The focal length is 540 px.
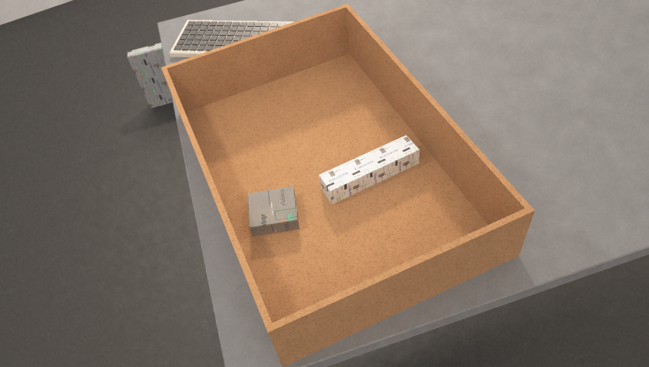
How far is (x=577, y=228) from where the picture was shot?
2.820ft

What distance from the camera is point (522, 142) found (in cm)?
98.5

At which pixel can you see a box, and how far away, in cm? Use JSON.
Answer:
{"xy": [369, 169], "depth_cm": 92.5}

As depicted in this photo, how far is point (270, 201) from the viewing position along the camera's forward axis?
0.916m

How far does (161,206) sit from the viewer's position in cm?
192.9

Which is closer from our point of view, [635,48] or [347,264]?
[347,264]

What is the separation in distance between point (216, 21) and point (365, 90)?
44.6 cm

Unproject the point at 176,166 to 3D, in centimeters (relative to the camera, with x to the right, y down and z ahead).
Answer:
(-56.5, -6.6, 204.8)

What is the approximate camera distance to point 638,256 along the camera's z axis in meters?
0.844

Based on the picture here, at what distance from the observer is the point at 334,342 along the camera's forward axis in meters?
0.777

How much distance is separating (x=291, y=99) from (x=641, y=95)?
26.95 inches

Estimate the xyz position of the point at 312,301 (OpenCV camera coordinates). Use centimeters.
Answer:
(-1.8, 18.1, 82.0)

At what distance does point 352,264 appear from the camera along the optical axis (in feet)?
2.801

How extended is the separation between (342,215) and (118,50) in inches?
80.75

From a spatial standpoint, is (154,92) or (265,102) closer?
(265,102)

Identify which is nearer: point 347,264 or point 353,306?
point 353,306

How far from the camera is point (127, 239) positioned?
185.0 cm

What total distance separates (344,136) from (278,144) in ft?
0.425
